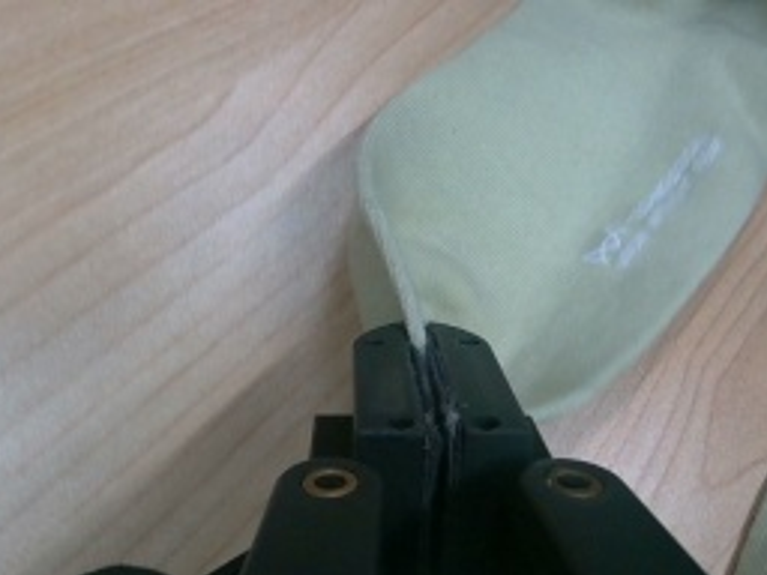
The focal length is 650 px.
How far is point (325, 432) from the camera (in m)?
0.09
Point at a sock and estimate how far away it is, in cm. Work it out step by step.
Pixel: (567, 163)
Edges: (480, 42), (719, 256)
Size in the image = √((719 - 480)² + (256 - 42)²) = 321 px
True size ≈ 7.4 cm
Distance = focal length × true size / size in the image = 650 × 7.4 / 321 = 15.0 cm
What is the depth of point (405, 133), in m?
0.13
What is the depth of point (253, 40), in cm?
14.7
